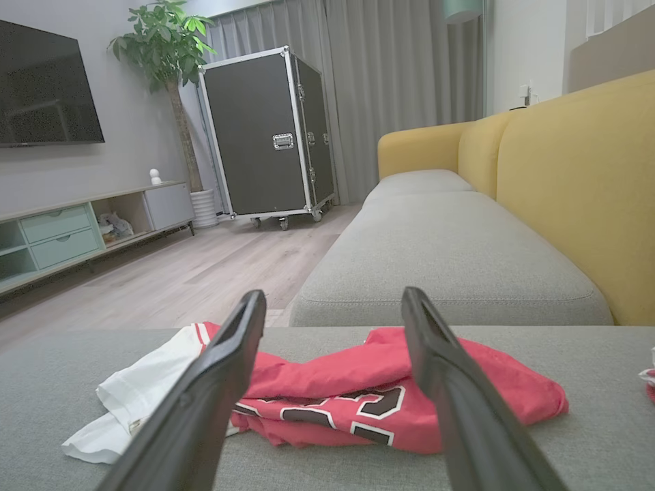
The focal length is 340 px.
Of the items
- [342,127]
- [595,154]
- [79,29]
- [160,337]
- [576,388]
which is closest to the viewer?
[576,388]

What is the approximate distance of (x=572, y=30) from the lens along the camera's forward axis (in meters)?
1.41

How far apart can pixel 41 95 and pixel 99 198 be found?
703mm

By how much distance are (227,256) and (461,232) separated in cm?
174.9

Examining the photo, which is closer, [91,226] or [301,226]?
[91,226]

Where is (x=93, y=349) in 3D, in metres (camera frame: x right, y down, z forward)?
(-0.340, 0.151, 0.473)

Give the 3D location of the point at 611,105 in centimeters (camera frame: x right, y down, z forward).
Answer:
(52.3, -25.9, 62.0)

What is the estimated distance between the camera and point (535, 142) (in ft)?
3.25

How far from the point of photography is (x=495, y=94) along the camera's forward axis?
274.4 centimetres

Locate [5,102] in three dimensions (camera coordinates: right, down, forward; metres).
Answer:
(-1.849, -0.823, 1.928)

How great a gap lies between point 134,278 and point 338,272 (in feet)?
5.94

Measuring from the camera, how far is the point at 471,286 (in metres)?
0.58

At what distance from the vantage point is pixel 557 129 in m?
0.84

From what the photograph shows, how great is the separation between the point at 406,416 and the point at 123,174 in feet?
10.44

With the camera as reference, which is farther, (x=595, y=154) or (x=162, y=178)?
(x=162, y=178)

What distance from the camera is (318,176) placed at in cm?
293.0

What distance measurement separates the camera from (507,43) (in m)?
2.30

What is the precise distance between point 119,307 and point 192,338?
5.008 feet

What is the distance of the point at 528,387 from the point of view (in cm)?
24.6

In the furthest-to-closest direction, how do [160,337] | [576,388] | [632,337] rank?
[160,337] → [632,337] → [576,388]

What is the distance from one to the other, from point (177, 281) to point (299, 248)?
0.76m

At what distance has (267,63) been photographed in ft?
8.09

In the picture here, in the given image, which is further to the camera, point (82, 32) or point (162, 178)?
point (162, 178)
